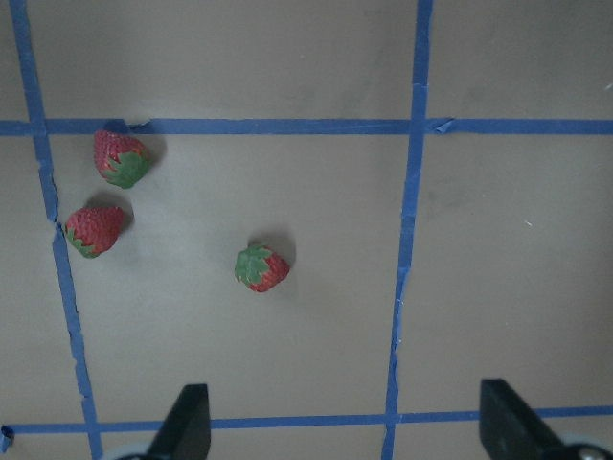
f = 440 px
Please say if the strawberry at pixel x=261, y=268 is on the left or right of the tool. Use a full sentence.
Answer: For alignment with the strawberry at pixel x=261, y=268, the direction of travel is left.
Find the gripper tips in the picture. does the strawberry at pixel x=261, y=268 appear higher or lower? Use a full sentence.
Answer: In the picture, the strawberry at pixel x=261, y=268 appears higher than the gripper tips.
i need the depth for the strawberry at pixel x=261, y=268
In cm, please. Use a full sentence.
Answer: The estimated depth of the strawberry at pixel x=261, y=268 from the camera is 28.6 centimetres.
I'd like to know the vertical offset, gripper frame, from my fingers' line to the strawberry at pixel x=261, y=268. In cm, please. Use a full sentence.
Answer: In the eye-in-hand camera, the up/down gap between the gripper's aim and the strawberry at pixel x=261, y=268 is 2.1 centimetres up.
